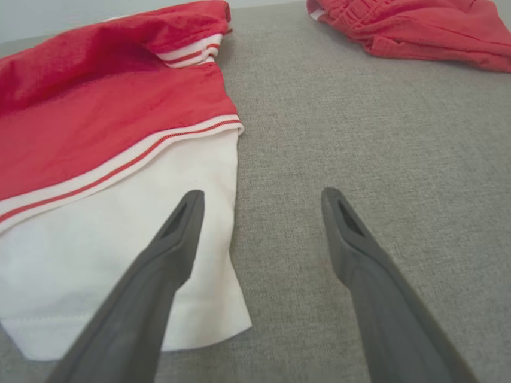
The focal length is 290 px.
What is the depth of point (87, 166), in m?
0.170
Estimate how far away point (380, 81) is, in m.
0.230
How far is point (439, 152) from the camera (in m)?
0.181
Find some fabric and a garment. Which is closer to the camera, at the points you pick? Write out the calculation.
Fabric: at (489, 168), depth: about 17.2 cm
Garment: at (412, 15), depth: about 23.8 cm
Depths: 17.2 < 23.8
Closer to the camera: fabric
